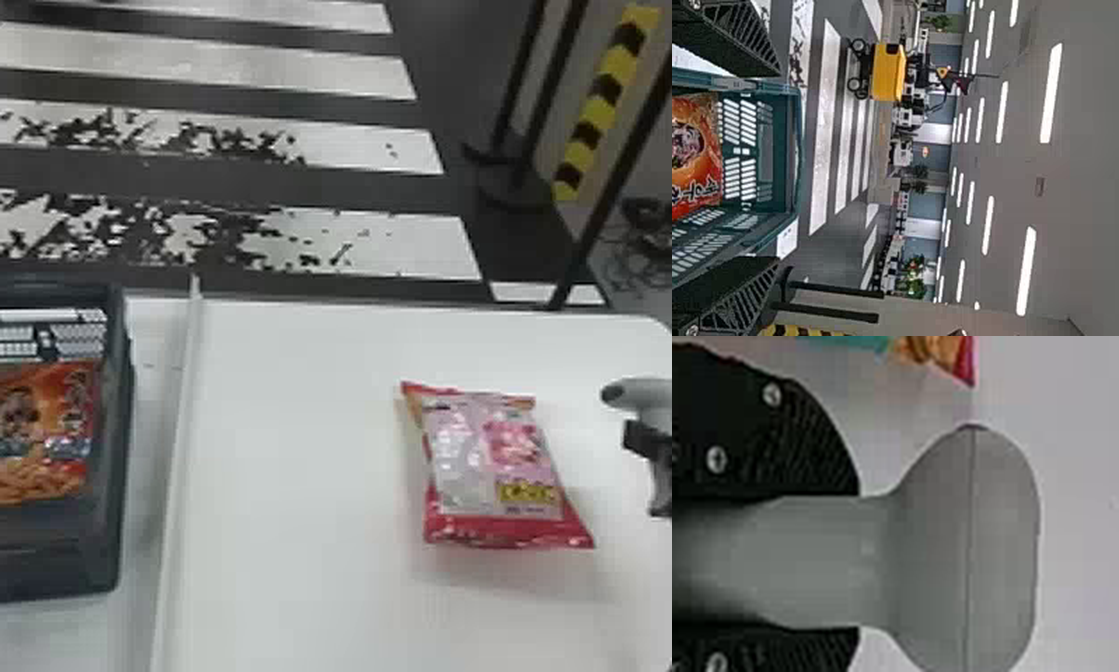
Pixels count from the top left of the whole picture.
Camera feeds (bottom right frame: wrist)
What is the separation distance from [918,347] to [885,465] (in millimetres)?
56

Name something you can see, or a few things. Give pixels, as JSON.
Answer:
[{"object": "handheld scanner", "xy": [974, 562]}]

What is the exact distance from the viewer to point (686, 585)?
0.200 m

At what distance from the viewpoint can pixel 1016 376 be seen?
370mm

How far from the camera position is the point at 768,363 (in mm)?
311

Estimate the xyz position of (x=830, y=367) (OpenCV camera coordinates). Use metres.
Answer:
(-0.025, -0.058, 0.324)

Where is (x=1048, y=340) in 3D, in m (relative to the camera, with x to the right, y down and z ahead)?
(0.082, -0.088, 0.382)

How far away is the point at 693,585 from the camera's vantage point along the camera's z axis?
20.0 centimetres

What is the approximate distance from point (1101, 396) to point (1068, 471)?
0.168 ft

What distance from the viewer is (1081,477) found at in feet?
1.284

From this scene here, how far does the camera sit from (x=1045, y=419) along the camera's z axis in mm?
379

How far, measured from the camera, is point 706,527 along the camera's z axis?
0.660 ft

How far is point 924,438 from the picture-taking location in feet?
1.126
